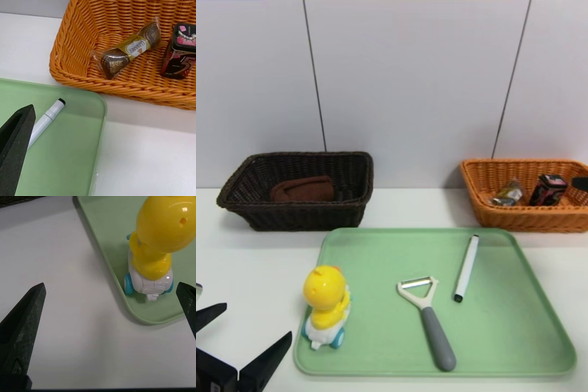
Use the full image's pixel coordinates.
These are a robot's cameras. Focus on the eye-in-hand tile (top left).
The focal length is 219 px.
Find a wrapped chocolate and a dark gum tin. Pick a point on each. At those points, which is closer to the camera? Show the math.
Wrapped chocolate: at (128, 48), depth ≈ 34.9 cm
Dark gum tin: at (184, 48), depth ≈ 29.6 cm
Depths: 29.6 < 34.9
Closer to the camera: dark gum tin
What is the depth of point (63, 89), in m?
0.37
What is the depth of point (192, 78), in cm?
36.8
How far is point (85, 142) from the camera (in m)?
0.34
